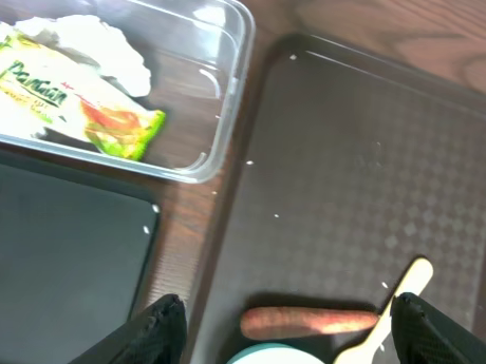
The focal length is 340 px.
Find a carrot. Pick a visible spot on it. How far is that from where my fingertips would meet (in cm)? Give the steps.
Where the fingertips would meet: at (282, 311), depth ~ 9.5 cm
Carrot: at (269, 323), depth ~ 29.6 cm
Ahead = object depth - fingertip depth = 29.6 - 9.5 = 20.1 cm
Right of the fingertips ~ -1.3 cm
Down from the fingertips ~ 8.1 cm
Distance = sqrt(ahead**2 + right**2 + down**2) = sqrt(20.1**2 + (-1.3)**2 + 8.1**2) = 21.7 cm
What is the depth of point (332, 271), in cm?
33.4
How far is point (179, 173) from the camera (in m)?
0.219
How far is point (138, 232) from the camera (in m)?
0.301
